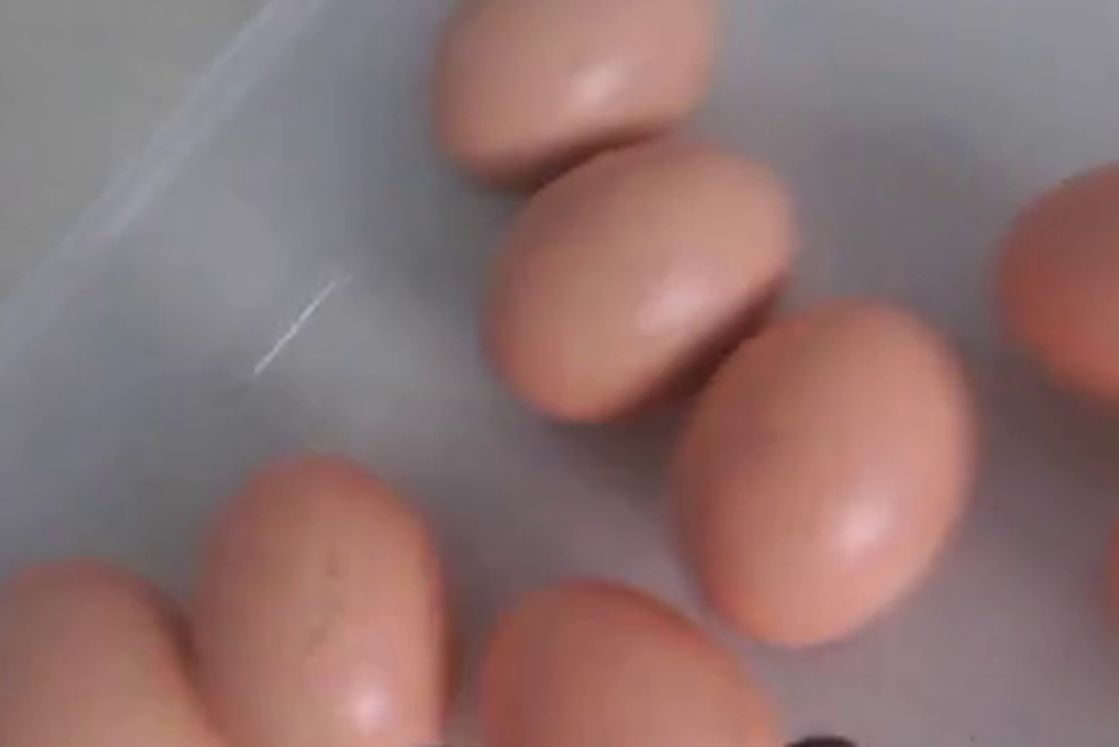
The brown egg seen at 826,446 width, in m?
It measures about 0.053 meters.
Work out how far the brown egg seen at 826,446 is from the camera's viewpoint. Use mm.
I'd say 198 millimeters.
